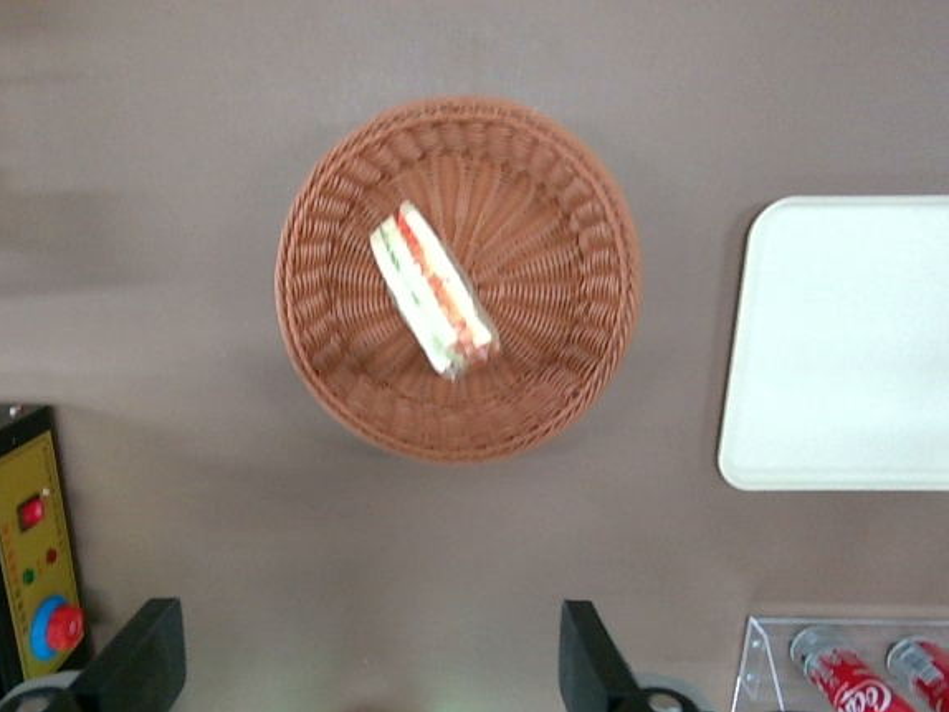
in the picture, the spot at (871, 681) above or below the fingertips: Below
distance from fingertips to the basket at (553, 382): 16.8 inches
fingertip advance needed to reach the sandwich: 13.1 inches
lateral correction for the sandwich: Right
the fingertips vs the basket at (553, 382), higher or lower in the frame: Lower
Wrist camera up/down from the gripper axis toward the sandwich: Up
